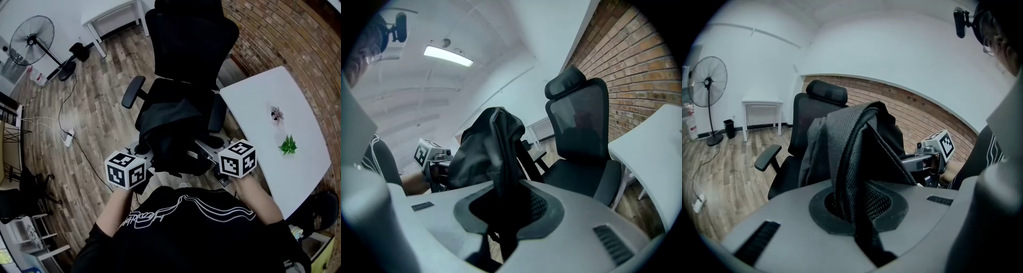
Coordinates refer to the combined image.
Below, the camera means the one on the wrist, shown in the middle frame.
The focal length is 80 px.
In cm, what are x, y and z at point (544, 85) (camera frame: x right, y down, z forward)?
(87.3, -141.3, 185.9)

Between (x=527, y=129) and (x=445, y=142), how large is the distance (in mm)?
4056

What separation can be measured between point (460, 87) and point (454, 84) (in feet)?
1.042

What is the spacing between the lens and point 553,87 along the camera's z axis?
533 mm

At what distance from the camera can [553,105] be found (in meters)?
0.632

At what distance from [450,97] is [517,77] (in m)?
3.075

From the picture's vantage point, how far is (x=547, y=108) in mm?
706

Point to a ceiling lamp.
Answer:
(447, 55)

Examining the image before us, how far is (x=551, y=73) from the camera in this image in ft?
4.654

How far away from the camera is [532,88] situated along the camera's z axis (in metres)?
1.992

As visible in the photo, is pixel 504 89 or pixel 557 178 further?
pixel 504 89

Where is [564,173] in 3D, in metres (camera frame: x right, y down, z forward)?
(0.430, 0.290, 0.558)

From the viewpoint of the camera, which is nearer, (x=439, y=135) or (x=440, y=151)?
(x=440, y=151)

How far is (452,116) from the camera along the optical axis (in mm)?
3316

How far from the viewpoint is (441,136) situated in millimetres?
3298

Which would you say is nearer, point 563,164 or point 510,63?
point 563,164

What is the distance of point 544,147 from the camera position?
82.04 inches

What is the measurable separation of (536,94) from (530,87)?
0.278 metres
